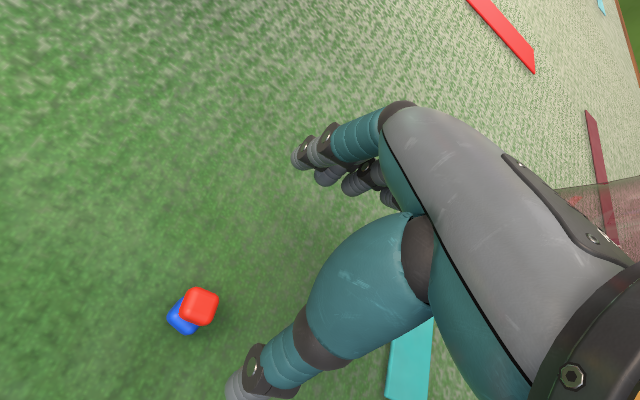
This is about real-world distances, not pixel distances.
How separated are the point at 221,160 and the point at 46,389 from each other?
0.179 metres

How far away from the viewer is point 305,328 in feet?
0.404

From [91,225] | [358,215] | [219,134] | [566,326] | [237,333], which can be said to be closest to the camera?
[566,326]

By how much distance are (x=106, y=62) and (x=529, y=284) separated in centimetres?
30.4

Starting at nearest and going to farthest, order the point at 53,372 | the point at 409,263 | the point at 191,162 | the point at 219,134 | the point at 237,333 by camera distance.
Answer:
the point at 409,263, the point at 53,372, the point at 237,333, the point at 191,162, the point at 219,134

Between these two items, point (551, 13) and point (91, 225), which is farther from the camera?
point (551, 13)

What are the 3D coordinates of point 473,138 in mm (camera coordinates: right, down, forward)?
(43, -17, 113)

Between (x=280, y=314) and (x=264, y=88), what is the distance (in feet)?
0.648

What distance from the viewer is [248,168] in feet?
1.078

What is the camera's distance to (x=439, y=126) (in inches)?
4.61

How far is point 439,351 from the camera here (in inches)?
15.49

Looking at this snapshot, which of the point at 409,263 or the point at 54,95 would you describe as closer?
the point at 409,263

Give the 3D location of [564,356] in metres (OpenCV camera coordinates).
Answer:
(0.039, 0.025, 0.064)

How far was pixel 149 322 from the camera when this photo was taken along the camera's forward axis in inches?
9.78

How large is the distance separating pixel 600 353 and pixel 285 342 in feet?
0.307

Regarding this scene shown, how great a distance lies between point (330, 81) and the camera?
426 mm

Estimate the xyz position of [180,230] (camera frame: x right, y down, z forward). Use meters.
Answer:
(-0.095, 0.021, 0.278)

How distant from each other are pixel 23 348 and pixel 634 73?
6.194ft

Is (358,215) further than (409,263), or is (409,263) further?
(358,215)

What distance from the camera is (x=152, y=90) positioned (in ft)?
0.984

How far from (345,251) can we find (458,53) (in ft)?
2.028

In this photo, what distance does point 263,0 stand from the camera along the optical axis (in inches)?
15.92

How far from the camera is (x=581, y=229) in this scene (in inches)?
3.33
